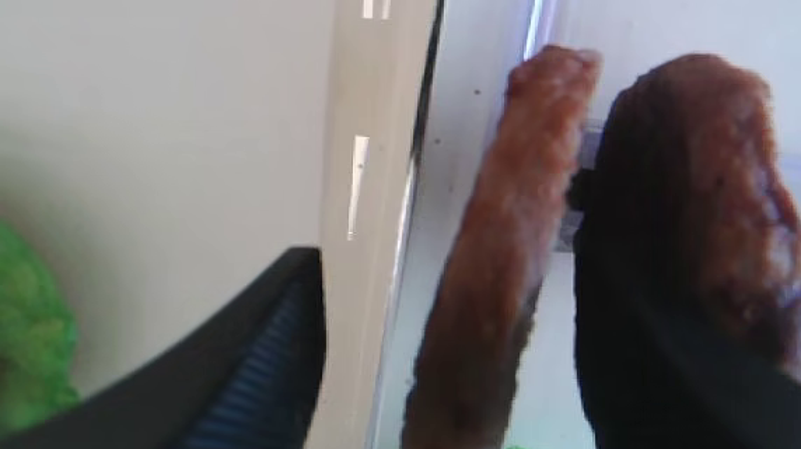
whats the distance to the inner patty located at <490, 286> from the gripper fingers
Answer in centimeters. 2.7 cm
